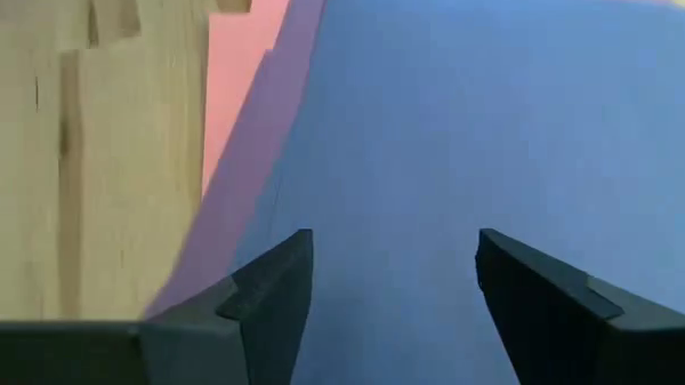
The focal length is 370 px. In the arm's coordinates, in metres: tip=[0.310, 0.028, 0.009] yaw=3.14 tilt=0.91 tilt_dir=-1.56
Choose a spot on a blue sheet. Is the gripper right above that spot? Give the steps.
Blue sheet: pixel (505, 114)
Where the gripper would land: (393, 275)
Gap right in the image ≈ 0.056 m
Gap up in the image ≈ 0.076 m
Image right, in the arm's axes = (cos(yaw), sin(yaw)) = (cos(3.14), sin(3.14)) = (-1.000, 0.002)
Image up, in the arm's axes = (-sin(yaw), cos(yaw)) = (-0.002, -1.000)
Move = gap right · image right + gap up · image up = 0.056 · (-1.000, 0.002) + 0.076 · (-0.002, -1.000) = (-0.056, -0.076) m
Goal = tip + move = (0.310, 0.028) + (-0.056, -0.076) = (0.254, -0.048) m
Length of the move = √((-0.056)² + (-0.076)²) = 0.094 m
Lined up (within 0.02 m)? 0.094 ≥ 0.02, so no
